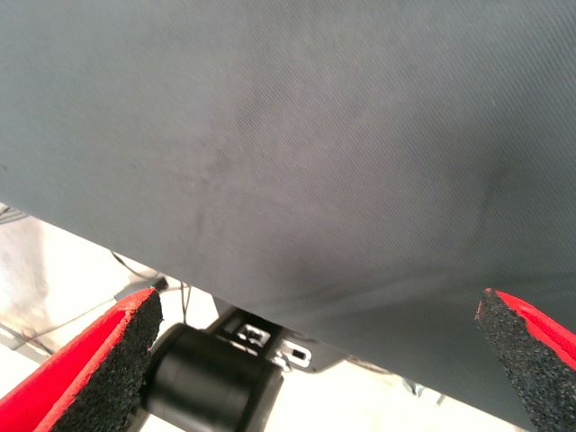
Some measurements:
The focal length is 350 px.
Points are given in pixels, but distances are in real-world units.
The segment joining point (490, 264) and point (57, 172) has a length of 23.8 cm.
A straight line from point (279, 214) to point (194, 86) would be 7.0 cm long.
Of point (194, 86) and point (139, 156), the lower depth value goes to point (194, 86).
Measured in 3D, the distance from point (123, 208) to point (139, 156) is 3.6 cm.
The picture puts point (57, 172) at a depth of 20.8 cm.
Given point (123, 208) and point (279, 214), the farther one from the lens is point (123, 208).
